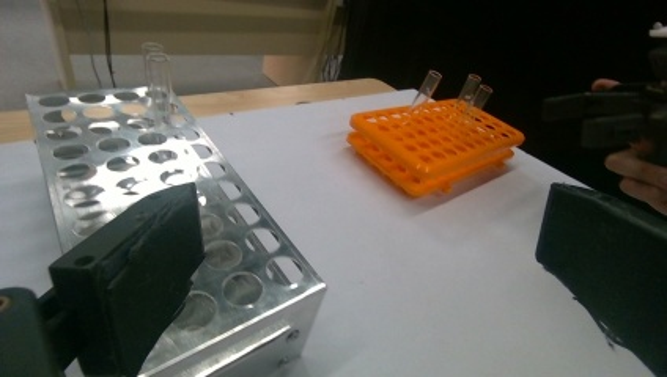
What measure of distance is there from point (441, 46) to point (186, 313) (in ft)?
4.517

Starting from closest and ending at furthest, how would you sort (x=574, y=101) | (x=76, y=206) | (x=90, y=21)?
(x=76, y=206) → (x=574, y=101) → (x=90, y=21)

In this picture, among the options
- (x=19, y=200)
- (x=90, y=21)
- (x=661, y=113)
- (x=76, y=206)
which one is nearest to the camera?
(x=76, y=206)

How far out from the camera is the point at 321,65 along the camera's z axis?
191.8 cm

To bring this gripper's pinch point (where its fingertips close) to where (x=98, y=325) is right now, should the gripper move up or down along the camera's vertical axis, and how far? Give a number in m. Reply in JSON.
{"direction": "down", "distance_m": 0.022}

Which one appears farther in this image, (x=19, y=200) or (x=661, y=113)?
(x=661, y=113)

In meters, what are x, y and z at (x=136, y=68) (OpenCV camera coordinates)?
(-1.192, -0.729, 2.051)

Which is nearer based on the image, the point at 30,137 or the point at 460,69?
the point at 30,137

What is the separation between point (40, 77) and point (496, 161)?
219.6cm

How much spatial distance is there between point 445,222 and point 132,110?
0.308 metres

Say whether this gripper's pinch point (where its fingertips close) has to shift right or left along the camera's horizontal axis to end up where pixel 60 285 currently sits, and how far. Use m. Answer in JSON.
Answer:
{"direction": "left", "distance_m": 0.055}

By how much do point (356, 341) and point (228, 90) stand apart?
81.09 inches

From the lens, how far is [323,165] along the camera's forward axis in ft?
1.300

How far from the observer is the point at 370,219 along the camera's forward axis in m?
0.340

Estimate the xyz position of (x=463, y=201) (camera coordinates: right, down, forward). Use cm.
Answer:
(15.3, 1.6, 40.1)

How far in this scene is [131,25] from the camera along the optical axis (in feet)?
4.347

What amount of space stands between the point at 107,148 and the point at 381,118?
0.986 ft

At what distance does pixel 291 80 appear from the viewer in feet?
6.972

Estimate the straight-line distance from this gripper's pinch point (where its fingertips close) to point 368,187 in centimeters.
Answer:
27.1

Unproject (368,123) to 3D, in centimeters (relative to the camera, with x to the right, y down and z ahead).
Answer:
(4.2, -7.6, 39.7)

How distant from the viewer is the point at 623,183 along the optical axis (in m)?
0.349

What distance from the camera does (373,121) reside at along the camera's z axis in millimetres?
405

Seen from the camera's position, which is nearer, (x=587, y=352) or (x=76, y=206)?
(x=76, y=206)

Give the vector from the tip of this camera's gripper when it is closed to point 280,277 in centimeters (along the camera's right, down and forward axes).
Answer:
(-3.6, 4.3, 6.2)

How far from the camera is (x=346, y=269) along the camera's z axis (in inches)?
11.11

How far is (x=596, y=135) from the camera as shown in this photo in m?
0.311

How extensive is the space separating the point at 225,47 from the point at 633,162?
1.640 meters
